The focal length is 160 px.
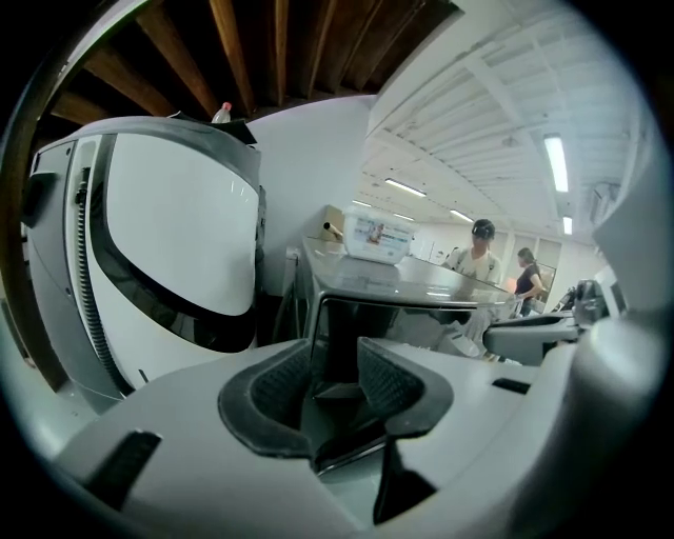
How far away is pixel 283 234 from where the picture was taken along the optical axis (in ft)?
4.738

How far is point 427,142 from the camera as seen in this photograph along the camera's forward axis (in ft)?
6.300

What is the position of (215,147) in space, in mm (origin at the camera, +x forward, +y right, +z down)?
(192, -203, -201)

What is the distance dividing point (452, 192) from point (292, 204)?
404.7 centimetres

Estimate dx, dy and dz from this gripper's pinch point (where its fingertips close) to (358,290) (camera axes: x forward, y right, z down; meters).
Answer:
(0.028, 0.012, -0.033)

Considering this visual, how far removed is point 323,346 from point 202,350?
0.916ft

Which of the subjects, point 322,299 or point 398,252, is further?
point 398,252

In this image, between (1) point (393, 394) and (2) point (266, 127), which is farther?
(2) point (266, 127)

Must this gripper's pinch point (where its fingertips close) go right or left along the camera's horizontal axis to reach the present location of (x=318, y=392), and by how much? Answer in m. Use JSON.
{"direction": "left", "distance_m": 0.025}

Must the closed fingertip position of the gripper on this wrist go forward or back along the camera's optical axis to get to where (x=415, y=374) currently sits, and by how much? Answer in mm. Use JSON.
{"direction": "back", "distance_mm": 54}

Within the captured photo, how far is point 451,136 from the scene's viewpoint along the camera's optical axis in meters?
1.561

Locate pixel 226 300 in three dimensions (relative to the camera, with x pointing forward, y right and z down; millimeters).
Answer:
(273, -213, 67)

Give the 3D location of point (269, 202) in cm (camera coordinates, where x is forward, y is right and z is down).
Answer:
(130.4, -59.3, -57.2)

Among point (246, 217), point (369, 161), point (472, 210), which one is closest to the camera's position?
point (246, 217)

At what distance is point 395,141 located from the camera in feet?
7.041

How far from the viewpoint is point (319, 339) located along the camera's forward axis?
129 mm

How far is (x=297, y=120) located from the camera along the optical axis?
1.117m

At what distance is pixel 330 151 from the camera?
1.335m

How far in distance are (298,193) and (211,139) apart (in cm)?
128.3

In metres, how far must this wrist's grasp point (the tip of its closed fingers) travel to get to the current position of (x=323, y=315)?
0.027

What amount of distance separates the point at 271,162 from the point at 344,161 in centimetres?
71.3

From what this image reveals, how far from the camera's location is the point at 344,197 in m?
1.555

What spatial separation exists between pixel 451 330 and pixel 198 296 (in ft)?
1.257

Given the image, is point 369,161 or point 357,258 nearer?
point 357,258

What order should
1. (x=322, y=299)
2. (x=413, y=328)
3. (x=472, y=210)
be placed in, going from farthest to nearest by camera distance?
(x=472, y=210) > (x=413, y=328) > (x=322, y=299)

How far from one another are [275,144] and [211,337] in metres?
1.531

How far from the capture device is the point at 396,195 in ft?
14.197
